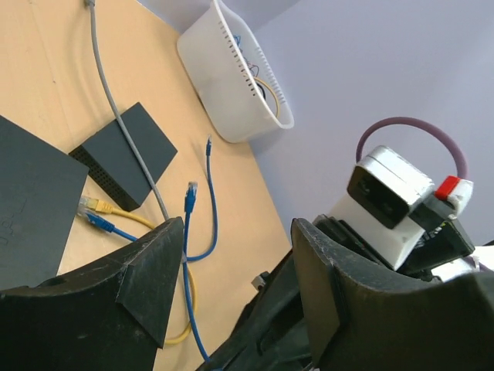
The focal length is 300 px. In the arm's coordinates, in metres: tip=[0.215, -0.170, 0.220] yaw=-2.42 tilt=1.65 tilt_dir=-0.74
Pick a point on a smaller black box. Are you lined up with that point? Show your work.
Smaller black box: pixel (106, 154)
Where the gripper would land if it went straight down: (6, 327)
Gap right in the picture ≈ -0.006 m, ignoring height (the point only appears right of the landing spot because of the viewpoint)
Gap up in the picture ≈ 0.197 m
Picture right, in the arm's axes = (cos(yaw), sin(yaw)) = (cos(-2.42), sin(-2.42)) = (-0.751, -0.661)
Picture up, in the arm's axes = (-sin(yaw), cos(yaw)) = (0.661, -0.751)
Move = gap right · picture right + gap up · picture up = -0.006 · (-0.751, -0.661) + 0.197 · (0.661, -0.751) = (0.135, -0.144) m
Target = tip + move = (0.215, -0.170) + (0.135, -0.144) = (0.350, -0.314) m
Length of the move = √(0.135² + (-0.144)²) = 0.197 m
Lined up (within 0.02 m)? 0.197 ≥ 0.02, so no
